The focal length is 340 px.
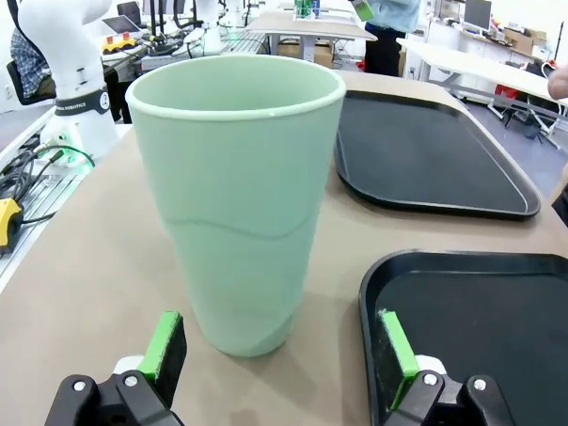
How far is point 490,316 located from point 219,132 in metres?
0.24

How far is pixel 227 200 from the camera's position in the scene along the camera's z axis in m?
0.11

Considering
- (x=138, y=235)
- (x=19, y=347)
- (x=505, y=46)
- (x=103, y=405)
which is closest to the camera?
(x=103, y=405)

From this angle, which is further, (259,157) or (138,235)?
(138,235)

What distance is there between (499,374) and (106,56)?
192.5 centimetres

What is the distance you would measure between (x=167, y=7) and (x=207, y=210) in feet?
8.92

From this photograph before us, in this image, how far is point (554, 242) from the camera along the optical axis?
0.30 metres

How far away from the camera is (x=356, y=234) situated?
0.969 ft

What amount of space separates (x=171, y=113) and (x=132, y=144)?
1.237 feet

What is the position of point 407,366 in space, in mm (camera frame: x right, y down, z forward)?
(39, 47, 93)

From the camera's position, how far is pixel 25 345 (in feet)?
0.60

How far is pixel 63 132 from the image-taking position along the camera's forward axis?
58.2cm

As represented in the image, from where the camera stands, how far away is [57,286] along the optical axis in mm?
230

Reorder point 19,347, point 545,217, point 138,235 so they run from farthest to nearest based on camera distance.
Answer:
point 545,217 > point 138,235 > point 19,347

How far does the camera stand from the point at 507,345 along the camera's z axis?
0.652 feet

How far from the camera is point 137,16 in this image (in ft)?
9.70

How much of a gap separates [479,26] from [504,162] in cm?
362.6

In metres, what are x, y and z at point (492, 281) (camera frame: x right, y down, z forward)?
(0.180, 0.058, 0.249)

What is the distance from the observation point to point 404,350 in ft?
0.33

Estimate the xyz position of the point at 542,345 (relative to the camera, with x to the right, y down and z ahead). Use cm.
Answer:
(20.3, 10.1, 19.4)

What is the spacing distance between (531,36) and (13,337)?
4680mm

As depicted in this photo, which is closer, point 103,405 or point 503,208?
point 103,405
